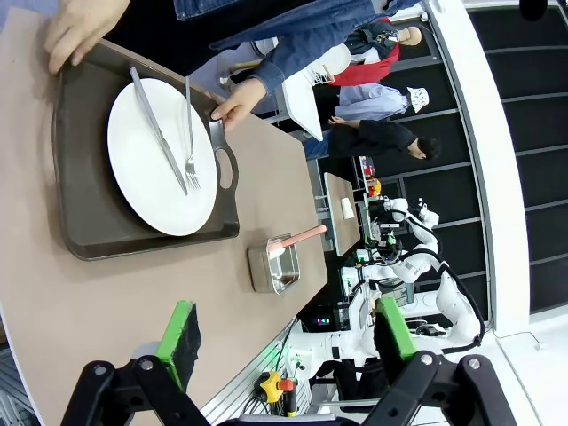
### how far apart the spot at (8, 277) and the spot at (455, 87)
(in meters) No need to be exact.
4.24 m.

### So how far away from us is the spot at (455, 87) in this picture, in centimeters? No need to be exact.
333 cm.

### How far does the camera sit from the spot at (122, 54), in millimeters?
398 mm.

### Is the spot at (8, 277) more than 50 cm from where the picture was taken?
Nope.

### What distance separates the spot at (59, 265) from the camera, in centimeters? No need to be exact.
29 cm.

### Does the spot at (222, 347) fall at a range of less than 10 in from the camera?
Nope.

